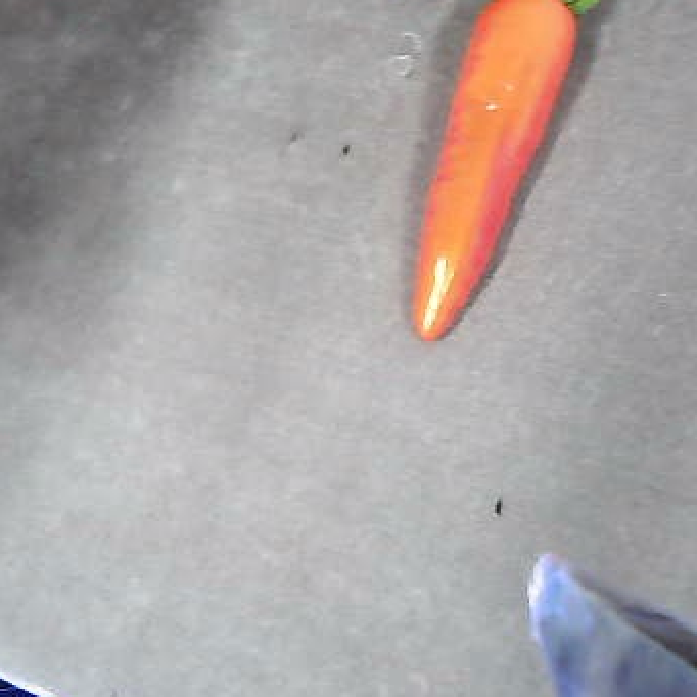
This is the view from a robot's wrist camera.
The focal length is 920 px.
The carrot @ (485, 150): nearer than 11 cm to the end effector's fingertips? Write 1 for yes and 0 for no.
0
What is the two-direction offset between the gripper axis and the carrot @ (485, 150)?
9.8 cm to the right / 3.6 cm up
